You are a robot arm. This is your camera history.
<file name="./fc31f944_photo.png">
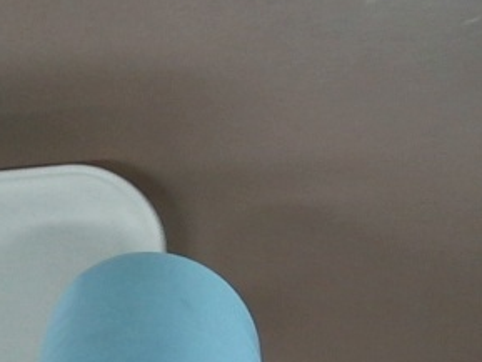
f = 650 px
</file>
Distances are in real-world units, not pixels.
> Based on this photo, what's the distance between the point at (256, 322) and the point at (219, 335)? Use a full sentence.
The segment joining the point at (256, 322) and the point at (219, 335) has a length of 4.7 inches.
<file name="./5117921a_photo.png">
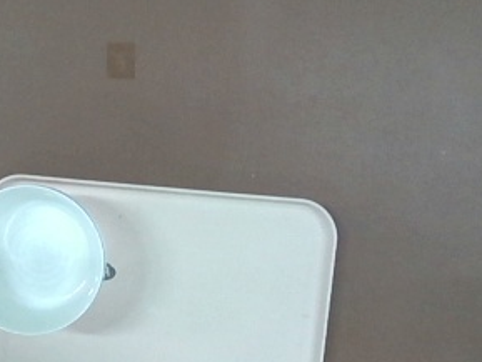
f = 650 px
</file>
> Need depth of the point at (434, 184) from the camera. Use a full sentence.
From the viewpoint of this photo, the point at (434, 184) is 22.7 inches away.
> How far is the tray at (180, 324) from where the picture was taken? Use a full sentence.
The estimated depth of the tray at (180, 324) from the camera is 22.0 inches.
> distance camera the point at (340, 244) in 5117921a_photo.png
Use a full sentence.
The range from the camera to the point at (340, 244) in 5117921a_photo.png is 22.5 inches.
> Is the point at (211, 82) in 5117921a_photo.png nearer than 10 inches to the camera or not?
No
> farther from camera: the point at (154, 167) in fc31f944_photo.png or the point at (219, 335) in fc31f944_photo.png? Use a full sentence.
Between the point at (154, 167) in fc31f944_photo.png and the point at (219, 335) in fc31f944_photo.png, the more distant from the lens is the point at (154, 167) in fc31f944_photo.png.
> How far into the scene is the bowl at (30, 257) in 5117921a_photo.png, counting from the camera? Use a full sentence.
From the lens, the bowl at (30, 257) in 5117921a_photo.png is about 20.9 inches away.
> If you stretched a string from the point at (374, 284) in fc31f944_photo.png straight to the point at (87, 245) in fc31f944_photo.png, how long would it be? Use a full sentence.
A string stretched from the point at (374, 284) in fc31f944_photo.png to the point at (87, 245) in fc31f944_photo.png would measure 4.9 inches.
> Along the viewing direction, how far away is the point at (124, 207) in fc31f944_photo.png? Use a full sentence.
The point at (124, 207) in fc31f944_photo.png lies at roughly 10.3 inches from the camera.
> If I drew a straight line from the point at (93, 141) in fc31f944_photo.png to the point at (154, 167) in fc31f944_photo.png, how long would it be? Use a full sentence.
The distance from the point at (93, 141) in fc31f944_photo.png to the point at (154, 167) in fc31f944_photo.png is 1.0 inches.
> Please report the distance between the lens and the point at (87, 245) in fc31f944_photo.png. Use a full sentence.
Looking through the camera, the point at (87, 245) in fc31f944_photo.png is about 10.4 inches away.
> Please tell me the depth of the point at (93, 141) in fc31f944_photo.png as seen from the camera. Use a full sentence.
From where the picture was taken, the point at (93, 141) in fc31f944_photo.png is about 10.2 inches away.
